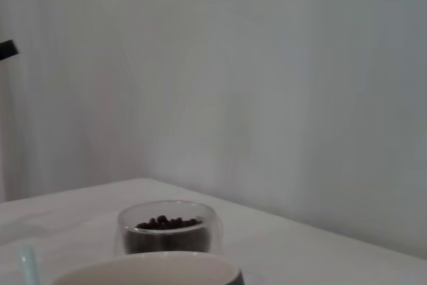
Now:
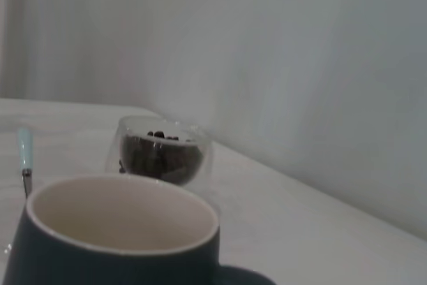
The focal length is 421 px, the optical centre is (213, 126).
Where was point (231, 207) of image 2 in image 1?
[252, 278]
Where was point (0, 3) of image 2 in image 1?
out of view
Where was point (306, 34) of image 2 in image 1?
[288, 80]
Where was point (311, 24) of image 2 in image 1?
[291, 69]
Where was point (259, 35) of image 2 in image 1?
[243, 88]
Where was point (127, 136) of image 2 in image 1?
[128, 231]
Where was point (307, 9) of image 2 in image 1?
[283, 56]
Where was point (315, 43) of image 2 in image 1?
[298, 87]
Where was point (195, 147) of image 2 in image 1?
[200, 229]
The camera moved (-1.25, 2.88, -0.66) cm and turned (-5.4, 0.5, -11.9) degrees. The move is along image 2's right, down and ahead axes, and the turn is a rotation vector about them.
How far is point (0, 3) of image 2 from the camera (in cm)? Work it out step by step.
In image 1: out of view, so can't triangulate
Estimated depth ≈ 144.3 cm
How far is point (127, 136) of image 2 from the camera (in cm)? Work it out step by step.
In image 1: (128, 231)
Lens distortion: small
With the camera's turn undone = (128, 231) rotated by (5.4, -0.5, 11.9) degrees = (110, 170)
Parallax in y = 170 - 136 = 34 px
Pixels from centre = 170 - 126 = 44 px
Depth = (focal length * move down - pixels from centre * move ahead) / parallax = (421 * 2.88 - 44 * (-0.66)) / 34 = (1212.48 - (-29.04)) / 34 = 1241.52 / 34 = 36.5 cm
